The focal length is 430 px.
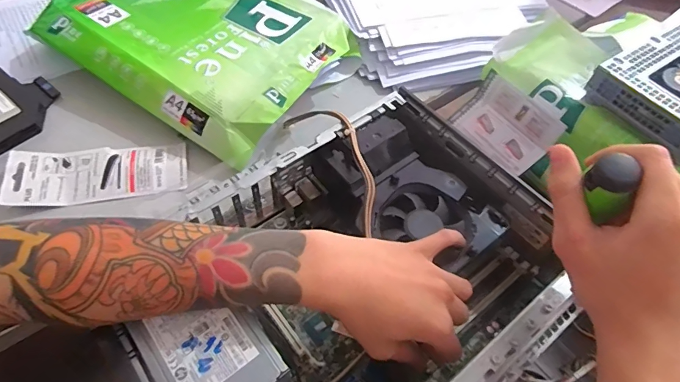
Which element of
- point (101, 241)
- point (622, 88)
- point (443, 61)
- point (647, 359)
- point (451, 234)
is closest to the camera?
point (647, 359)

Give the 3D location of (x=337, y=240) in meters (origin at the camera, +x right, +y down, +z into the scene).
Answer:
(-0.002, 0.035, 0.301)

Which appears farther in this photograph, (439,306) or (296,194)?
(296,194)

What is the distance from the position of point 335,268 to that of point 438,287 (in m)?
0.078

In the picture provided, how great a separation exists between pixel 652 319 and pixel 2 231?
397 millimetres

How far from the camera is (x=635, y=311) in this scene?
24.4 centimetres

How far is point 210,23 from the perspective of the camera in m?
0.555

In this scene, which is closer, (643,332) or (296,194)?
(643,332)

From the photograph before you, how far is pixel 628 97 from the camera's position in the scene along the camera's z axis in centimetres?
40.4

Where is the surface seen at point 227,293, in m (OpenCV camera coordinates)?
(-0.073, 0.068, 0.278)

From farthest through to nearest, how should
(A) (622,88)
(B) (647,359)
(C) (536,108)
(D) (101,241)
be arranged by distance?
(C) (536,108) → (A) (622,88) → (D) (101,241) → (B) (647,359)

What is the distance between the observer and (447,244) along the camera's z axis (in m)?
0.352

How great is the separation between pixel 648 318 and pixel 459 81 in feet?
1.351

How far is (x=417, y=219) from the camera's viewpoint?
0.389 meters

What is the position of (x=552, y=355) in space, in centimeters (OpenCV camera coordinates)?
(19.2, 14.9, 39.3)

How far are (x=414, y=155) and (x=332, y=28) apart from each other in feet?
0.731

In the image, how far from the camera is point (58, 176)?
1.537ft

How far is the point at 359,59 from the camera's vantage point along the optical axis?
0.596 metres

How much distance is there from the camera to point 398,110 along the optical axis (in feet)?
1.428

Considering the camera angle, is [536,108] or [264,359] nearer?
[264,359]

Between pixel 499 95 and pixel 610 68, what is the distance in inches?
4.24

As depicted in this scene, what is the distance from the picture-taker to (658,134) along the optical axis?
1.280 ft

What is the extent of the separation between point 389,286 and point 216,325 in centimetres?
12.5
